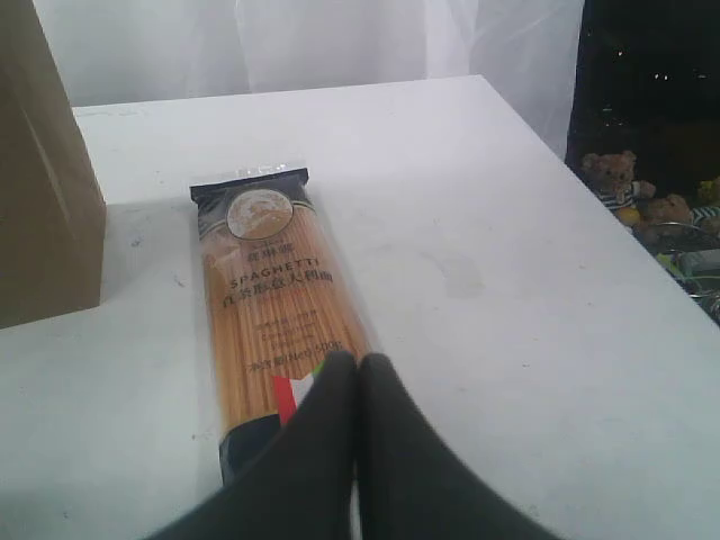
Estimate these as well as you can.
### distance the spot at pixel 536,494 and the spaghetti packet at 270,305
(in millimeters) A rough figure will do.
About 175 mm, straight-line.

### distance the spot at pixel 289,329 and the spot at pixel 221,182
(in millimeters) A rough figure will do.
About 195 mm, straight-line.

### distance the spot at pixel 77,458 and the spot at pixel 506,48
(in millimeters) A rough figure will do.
About 731 mm, straight-line.

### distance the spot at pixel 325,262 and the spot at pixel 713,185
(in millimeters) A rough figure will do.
About 1577 mm, straight-line.

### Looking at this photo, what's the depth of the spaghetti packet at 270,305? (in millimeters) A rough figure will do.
It's roughly 336 mm from the lens.

